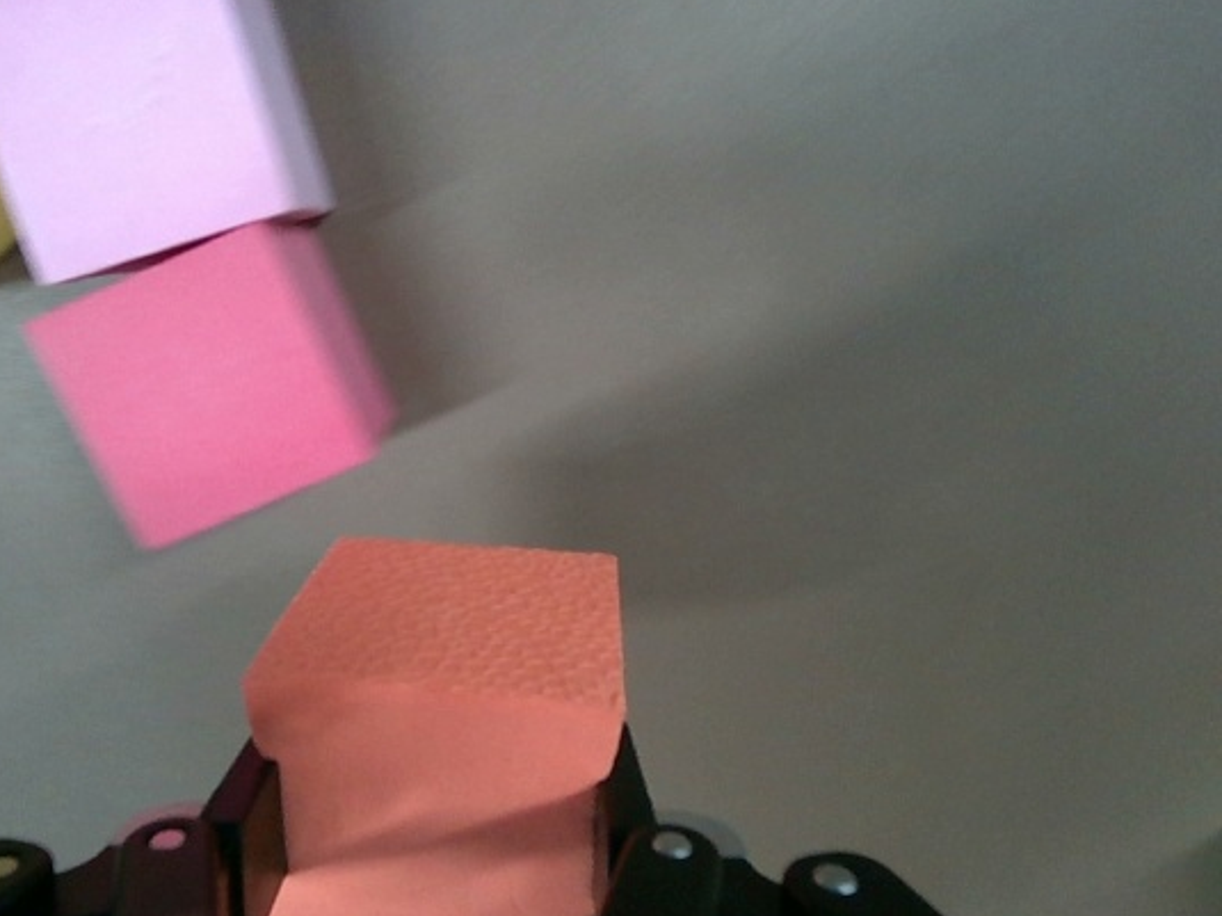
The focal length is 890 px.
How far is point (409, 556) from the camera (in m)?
0.171
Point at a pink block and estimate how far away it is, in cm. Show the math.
Location: (220, 389)
Edges: (162, 264), (267, 502)
Apparent span = sqrt((267 - 162)^2 + (502 - 264)^2) = 260 px
Physical span ≈ 5.9 cm
Distance from the camera = focal length * physical span / apparent span = 890 * 5.9 / 260 = 20.2 cm
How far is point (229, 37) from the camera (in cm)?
18.3
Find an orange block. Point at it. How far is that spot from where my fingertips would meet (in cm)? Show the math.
Where the fingertips would meet: at (442, 792), depth ≈ 16.4 cm
Orange block: at (437, 681), depth ≈ 13.1 cm
Ahead = object depth - fingertip depth = 13.1 - 16.4 = -3.3 cm
Right of the fingertips ≈ 0.1 cm
Down from the fingertips ≈ -2.9 cm
Distance = sqrt(ahead^2 + right^2 + down^2) = sqrt((-3.3)^2 + 0.1^2 + (-2.9)^2) = 4.4 cm
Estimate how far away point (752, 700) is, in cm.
29.1
